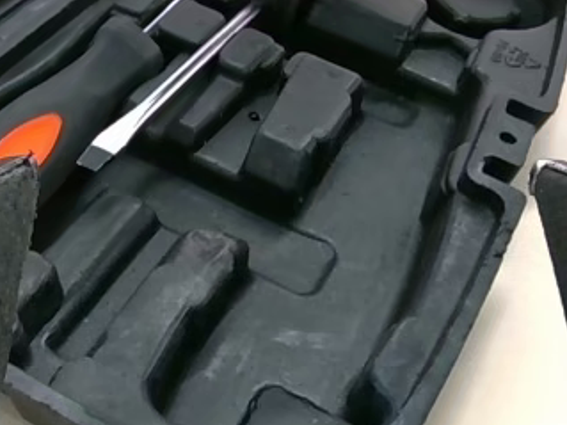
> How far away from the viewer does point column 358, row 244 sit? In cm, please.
Estimated at 20.0 centimeters.
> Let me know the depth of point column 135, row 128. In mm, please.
It's roughly 199 millimeters from the lens.
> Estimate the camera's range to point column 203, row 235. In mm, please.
Maybe 187 millimeters.
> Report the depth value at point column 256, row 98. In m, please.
The camera is 0.223 meters from point column 256, row 98.
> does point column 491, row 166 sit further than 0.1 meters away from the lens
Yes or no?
Yes
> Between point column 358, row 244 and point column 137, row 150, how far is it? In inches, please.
Somewhere around 2.8 inches.
